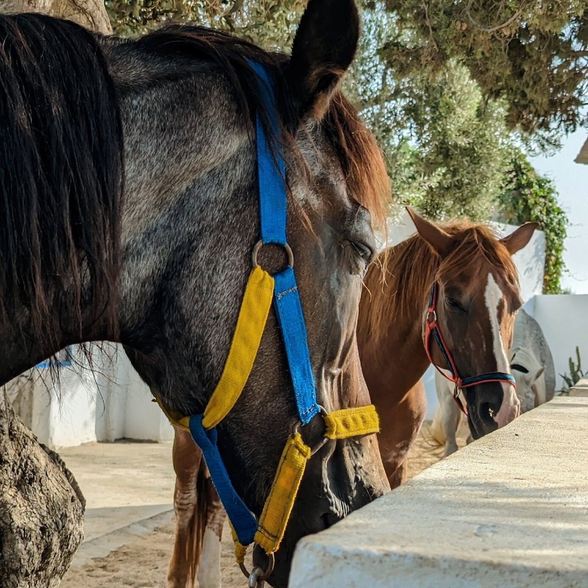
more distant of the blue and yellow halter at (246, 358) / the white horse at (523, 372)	the white horse
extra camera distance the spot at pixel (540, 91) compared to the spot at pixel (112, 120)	5.3 ft
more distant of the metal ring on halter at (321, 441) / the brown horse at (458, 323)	the brown horse
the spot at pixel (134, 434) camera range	16.6 ft
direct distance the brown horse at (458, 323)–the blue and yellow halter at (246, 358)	3.7 ft
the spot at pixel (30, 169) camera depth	4.1 ft
